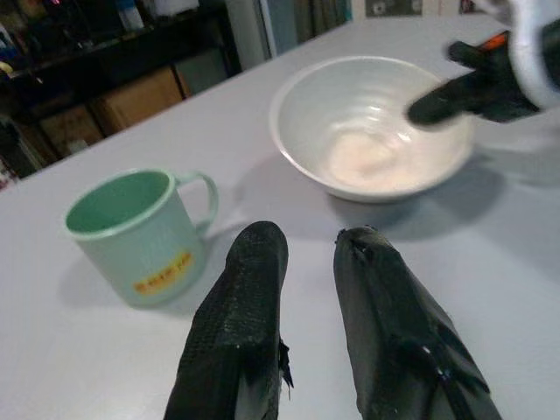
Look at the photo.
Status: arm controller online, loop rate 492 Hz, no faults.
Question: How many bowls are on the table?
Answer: There is one bowl on the table.

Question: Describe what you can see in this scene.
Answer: A pale green mug with a yellow label and a white bowl with something pale inside it sit on a white table. Two dark gripper fingers point in from the bottom, and another blurry black and white gripper reaches over the bowl from the right. Dark shelving and some brown boxes are in the background.

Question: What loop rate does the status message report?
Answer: 492 Hz

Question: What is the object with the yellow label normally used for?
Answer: Holding drinks

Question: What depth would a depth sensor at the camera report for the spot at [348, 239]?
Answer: 8.6 cm

